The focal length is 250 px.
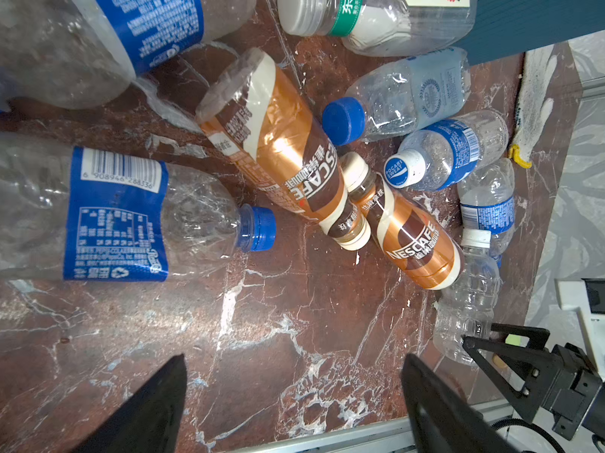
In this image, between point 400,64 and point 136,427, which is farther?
point 400,64

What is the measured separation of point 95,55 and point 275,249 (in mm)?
155

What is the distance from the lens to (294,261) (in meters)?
0.23

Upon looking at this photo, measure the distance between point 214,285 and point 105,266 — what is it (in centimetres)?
8.6

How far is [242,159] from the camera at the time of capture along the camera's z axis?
0.15 m

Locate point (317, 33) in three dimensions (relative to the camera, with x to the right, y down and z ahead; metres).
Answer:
(0.011, -0.134, 0.190)

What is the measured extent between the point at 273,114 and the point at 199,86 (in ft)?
0.23

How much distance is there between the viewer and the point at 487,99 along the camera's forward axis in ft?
1.26

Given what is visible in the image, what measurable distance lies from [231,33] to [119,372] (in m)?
0.23

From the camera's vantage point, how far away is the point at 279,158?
14.6 cm

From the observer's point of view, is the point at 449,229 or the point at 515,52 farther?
the point at 449,229

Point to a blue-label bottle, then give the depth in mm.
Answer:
(116, 214), 114 mm

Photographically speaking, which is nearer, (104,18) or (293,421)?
(104,18)

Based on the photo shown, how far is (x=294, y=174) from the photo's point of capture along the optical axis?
0.15 meters

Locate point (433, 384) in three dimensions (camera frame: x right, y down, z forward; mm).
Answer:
(39, 44, 77)

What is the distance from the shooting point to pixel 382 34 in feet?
0.64

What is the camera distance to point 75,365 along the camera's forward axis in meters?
0.15

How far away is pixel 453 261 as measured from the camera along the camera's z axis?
10.02 inches
